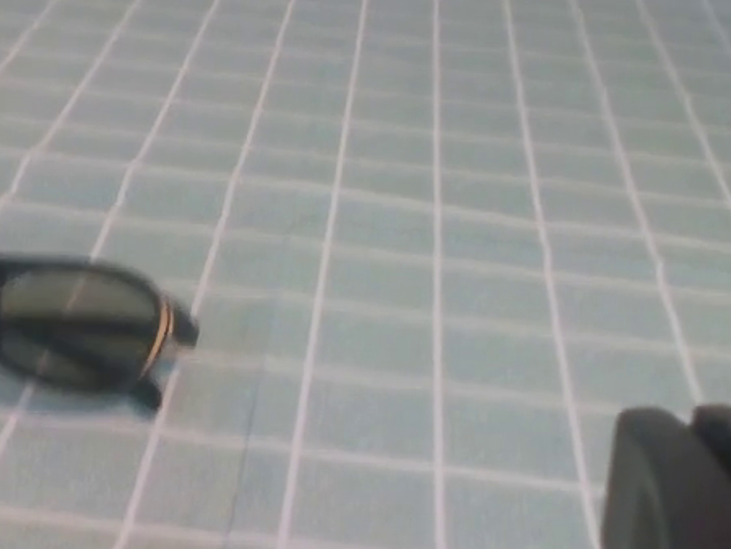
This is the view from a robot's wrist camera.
Query: Please determine whether point (393, 528) is closer to the camera than point (57, 307). Answer yes or no.
Result: Yes.
Query: What's the camera depth reading for point (106, 322)?
Result: Maybe 390 mm.
Query: What's the z-distance of point (93, 237) from the camera?
Result: About 467 mm.
Query: How much farther into the scene does point (653, 10) lie than point (398, 208)?
Result: Point (653, 10) is farther by 317 mm.
